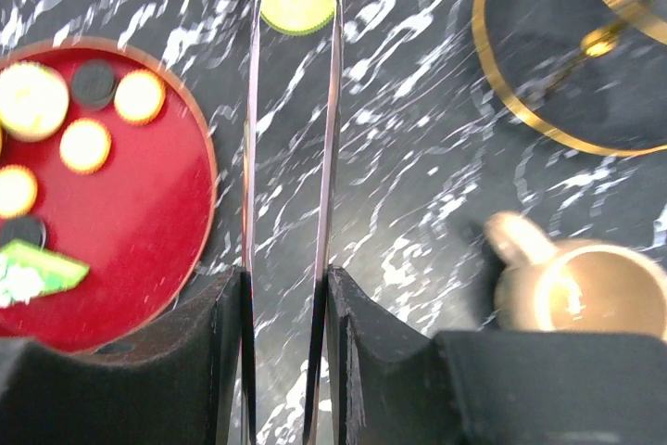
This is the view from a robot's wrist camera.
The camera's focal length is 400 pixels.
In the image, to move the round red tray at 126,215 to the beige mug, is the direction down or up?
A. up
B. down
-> B
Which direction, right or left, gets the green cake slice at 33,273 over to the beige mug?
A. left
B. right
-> B
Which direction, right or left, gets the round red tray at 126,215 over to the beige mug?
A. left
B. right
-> B
